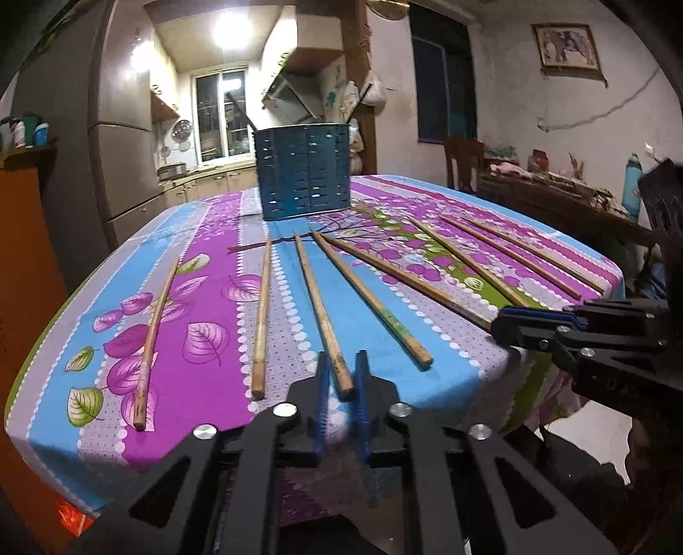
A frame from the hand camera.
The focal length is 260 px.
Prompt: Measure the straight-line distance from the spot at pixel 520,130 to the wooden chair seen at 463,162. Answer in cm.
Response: Estimated: 70.5 cm.

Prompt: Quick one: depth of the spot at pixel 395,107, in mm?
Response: About 1424 mm from the camera.

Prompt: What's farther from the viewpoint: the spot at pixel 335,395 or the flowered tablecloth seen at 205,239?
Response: The flowered tablecloth seen at 205,239 lies farther out.

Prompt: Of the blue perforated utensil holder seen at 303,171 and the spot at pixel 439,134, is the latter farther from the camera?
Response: yep

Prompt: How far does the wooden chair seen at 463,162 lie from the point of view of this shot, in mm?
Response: About 1776 mm.

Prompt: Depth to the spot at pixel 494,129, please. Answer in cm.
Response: The camera is 177.9 cm from the spot at pixel 494,129.

